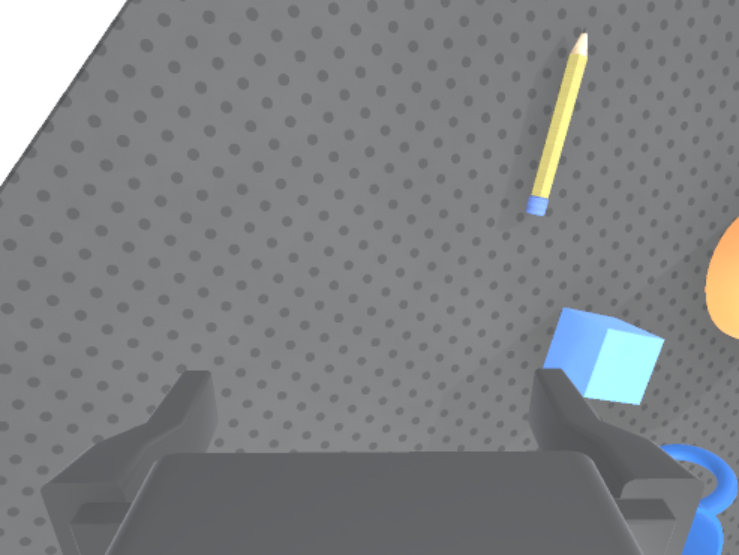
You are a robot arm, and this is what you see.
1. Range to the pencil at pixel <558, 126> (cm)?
The distance between the lens and the pencil at pixel <558, 126> is 26.9cm.
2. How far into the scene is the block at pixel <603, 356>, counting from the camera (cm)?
As far as I can tell, the block at pixel <603, 356> is 27.4cm from the camera.
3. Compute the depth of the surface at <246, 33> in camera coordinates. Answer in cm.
The distance from the camera to the surface at <246, 33> is 22.9cm.
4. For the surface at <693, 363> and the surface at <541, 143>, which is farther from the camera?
Of the surface at <693, 363> and the surface at <541, 143>, the one farther from the camera is the surface at <693, 363>.
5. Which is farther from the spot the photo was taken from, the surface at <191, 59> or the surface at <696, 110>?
In terms of distance to the camera, between the surface at <191, 59> and the surface at <696, 110> the larger belongs to the surface at <696, 110>.
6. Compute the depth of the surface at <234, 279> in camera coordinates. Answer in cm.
The camera sees the surface at <234, 279> at a depth of 25.2cm.
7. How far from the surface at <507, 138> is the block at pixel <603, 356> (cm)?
The direct distance between the block at pixel <603, 356> and the surface at <507, 138> works out to 12.5cm.
